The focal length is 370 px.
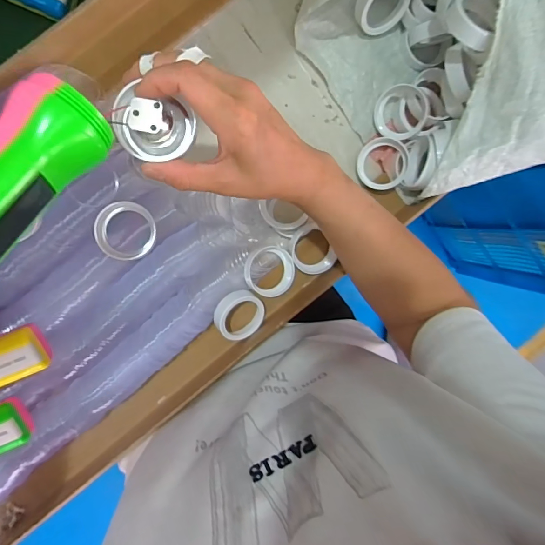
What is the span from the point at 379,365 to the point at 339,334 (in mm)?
119

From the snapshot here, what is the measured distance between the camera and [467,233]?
1.13 m

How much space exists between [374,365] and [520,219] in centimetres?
75.9

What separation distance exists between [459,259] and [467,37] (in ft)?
3.54

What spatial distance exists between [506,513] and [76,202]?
0.39 metres

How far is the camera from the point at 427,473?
0.744 ft

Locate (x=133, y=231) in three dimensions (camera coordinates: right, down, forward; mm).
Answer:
(-136, -40, 358)

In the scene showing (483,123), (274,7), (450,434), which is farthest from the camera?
(274,7)

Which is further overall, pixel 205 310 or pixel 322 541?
pixel 205 310

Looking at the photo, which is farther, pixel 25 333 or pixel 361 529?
pixel 25 333

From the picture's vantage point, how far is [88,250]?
0.36m

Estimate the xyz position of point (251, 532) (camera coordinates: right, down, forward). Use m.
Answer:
(-0.013, 0.163, 0.232)

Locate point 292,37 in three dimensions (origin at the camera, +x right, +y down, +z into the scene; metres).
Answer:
(0.020, -0.238, 0.374)

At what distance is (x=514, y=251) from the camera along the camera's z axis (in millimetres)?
1010

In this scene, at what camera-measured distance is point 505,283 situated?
1187mm

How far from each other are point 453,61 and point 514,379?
0.29 metres

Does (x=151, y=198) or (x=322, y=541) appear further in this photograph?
(x=151, y=198)

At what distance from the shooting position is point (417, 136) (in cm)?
40.1

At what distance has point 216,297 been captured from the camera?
1.252 ft

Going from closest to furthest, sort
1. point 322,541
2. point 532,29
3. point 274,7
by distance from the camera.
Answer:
point 322,541
point 532,29
point 274,7

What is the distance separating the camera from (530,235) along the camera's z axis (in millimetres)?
899

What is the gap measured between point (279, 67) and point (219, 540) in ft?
1.35

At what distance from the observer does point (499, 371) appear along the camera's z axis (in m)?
0.28
